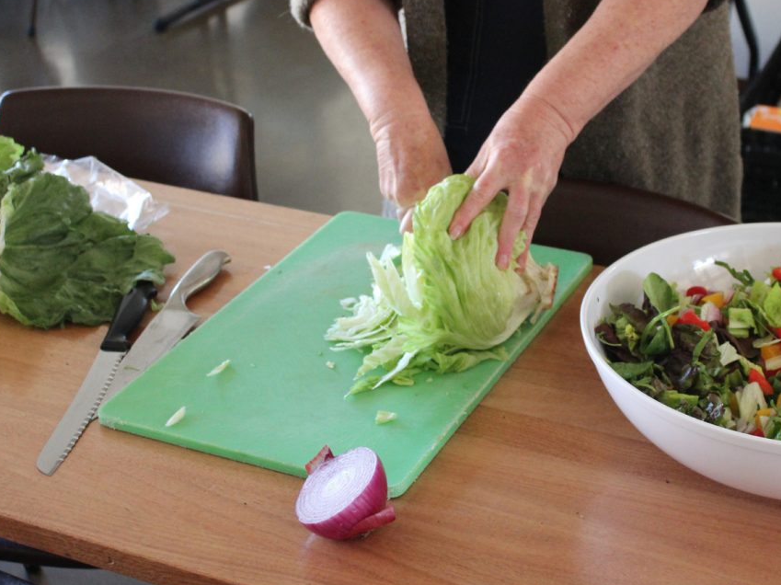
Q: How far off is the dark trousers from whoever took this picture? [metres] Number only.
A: 2.15
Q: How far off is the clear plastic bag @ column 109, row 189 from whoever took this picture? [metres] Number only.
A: 2.09
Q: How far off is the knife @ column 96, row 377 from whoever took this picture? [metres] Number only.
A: 1.75
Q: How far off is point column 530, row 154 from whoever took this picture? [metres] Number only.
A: 1.76
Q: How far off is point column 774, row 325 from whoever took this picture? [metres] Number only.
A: 1.71
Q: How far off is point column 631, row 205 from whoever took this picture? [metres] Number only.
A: 2.06
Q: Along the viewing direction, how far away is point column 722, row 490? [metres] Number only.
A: 1.61
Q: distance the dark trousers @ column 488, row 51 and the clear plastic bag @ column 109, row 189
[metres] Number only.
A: 0.48
